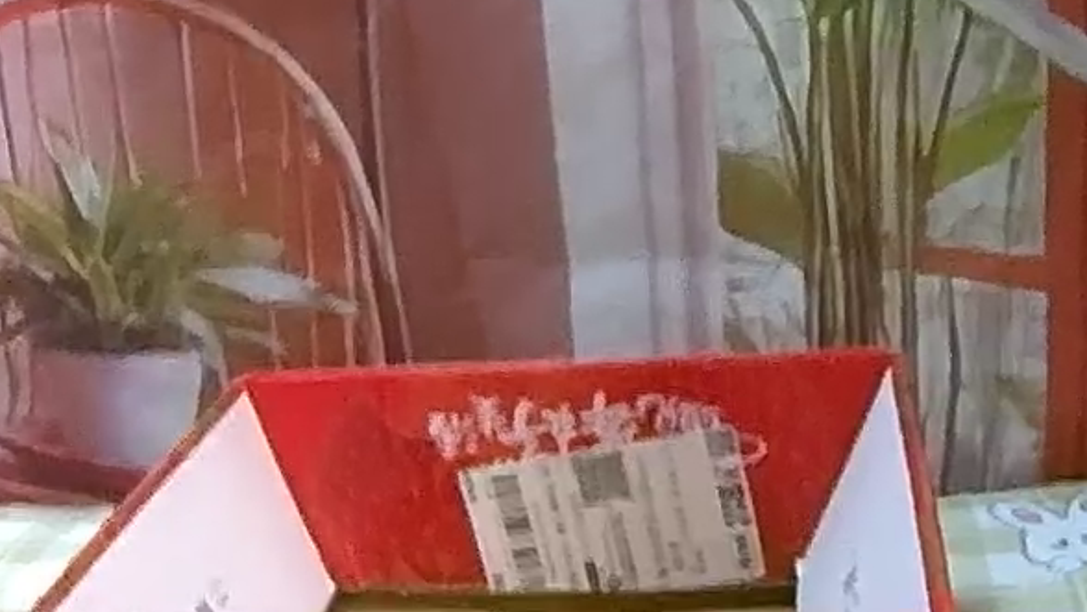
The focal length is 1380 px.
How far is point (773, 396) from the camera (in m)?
0.62
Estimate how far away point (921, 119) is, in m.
0.77
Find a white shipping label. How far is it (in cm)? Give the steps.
Pixel: (644, 511)
Endpoints: (477, 546), (749, 502)
Size in the image = √((749 - 477)² + (546 - 502)²) = 276 px
Real size ≈ 13.2 cm
Depth = focal length × real size / size in the image = 1380 × 13.2 / 276 = 66.0 cm
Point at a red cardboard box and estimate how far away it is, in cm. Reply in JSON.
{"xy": [315, 520], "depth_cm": 66.4}
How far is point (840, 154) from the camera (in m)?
0.79
